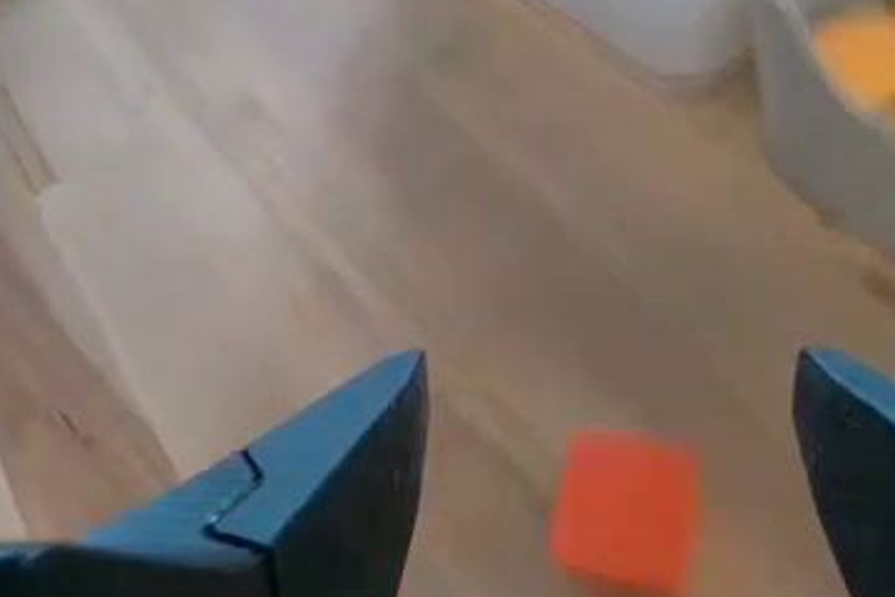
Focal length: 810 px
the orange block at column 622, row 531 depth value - 0.173 m
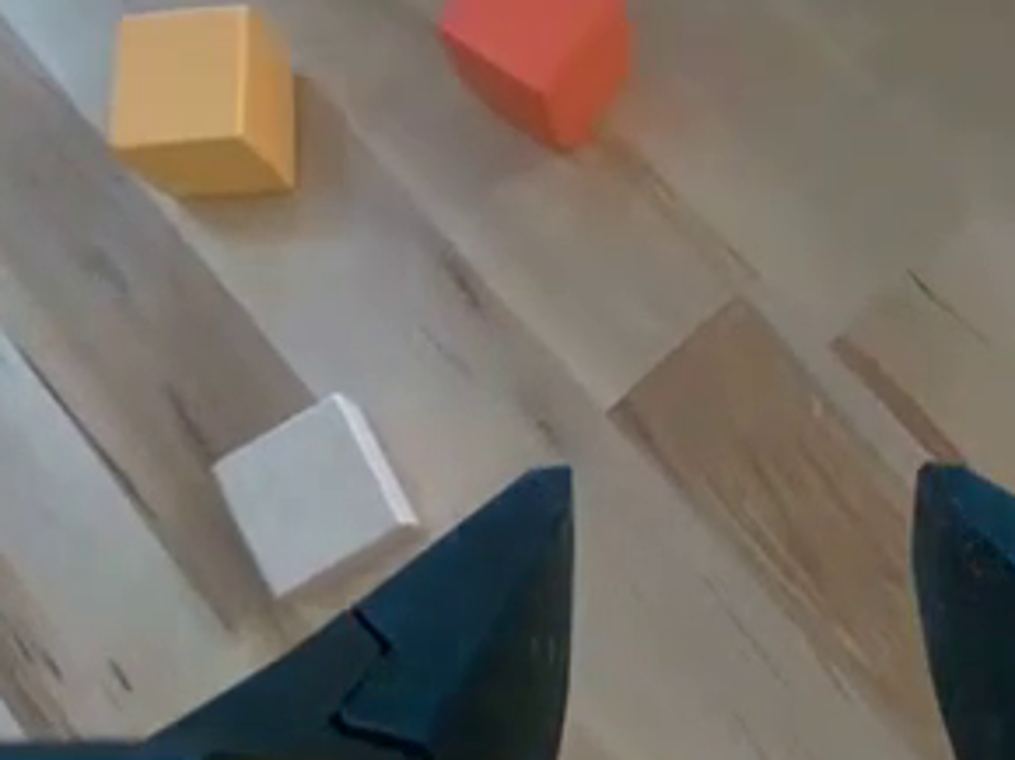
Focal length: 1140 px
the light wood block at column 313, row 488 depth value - 0.226 m
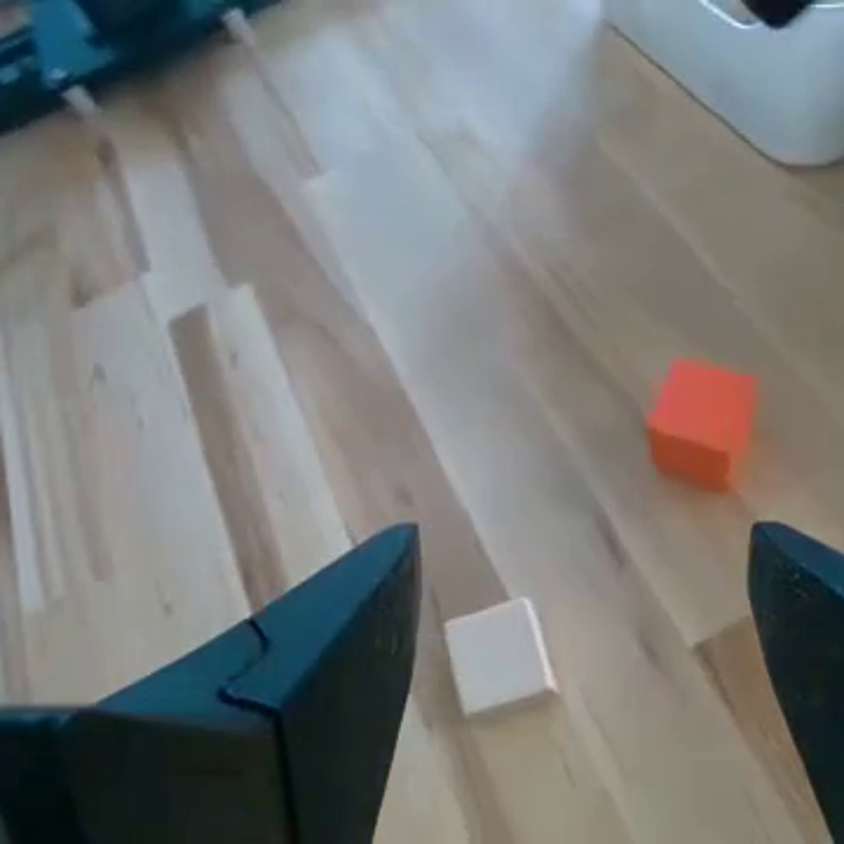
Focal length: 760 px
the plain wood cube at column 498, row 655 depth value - 0.243 m
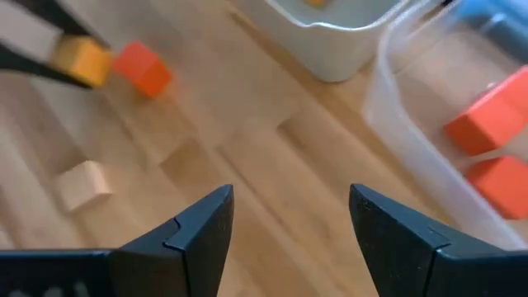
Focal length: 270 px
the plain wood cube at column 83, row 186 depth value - 0.212 m
